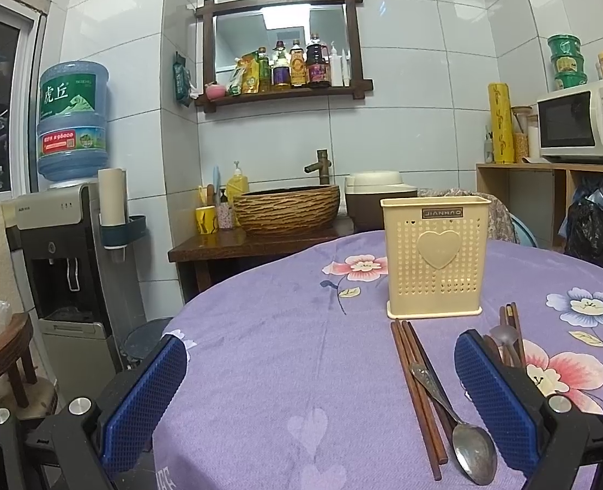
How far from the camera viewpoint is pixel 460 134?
138.5 cm

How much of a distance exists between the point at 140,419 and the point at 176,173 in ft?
3.92

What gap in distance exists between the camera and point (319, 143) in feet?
4.62

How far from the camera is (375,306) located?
0.48 metres

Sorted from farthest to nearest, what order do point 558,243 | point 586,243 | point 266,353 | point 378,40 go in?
point 378,40 → point 558,243 → point 586,243 → point 266,353

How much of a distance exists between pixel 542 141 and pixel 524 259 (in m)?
0.76

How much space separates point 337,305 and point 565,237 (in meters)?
0.82

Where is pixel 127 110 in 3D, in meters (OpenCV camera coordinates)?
(-0.618, -0.466, 0.995)

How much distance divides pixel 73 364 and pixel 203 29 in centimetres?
148.2

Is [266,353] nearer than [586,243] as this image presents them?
Yes

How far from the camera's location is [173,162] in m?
1.13

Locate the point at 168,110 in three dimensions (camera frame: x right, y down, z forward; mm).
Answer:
(-482, -478, 1069)

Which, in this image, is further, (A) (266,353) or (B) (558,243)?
(B) (558,243)

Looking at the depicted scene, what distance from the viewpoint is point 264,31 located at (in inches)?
51.45

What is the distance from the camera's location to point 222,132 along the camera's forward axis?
1.40 meters

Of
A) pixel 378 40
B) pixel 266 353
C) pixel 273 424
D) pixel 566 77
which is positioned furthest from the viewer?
pixel 378 40

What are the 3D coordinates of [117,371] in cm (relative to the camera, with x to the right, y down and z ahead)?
(-58.4, 39.6, 88.7)

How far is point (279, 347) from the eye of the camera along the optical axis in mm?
388

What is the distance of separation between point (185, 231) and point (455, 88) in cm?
135.6

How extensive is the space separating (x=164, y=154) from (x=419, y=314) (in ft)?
3.20

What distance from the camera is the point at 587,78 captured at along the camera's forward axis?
787mm

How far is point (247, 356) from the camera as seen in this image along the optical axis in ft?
1.22

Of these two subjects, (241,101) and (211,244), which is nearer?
(211,244)
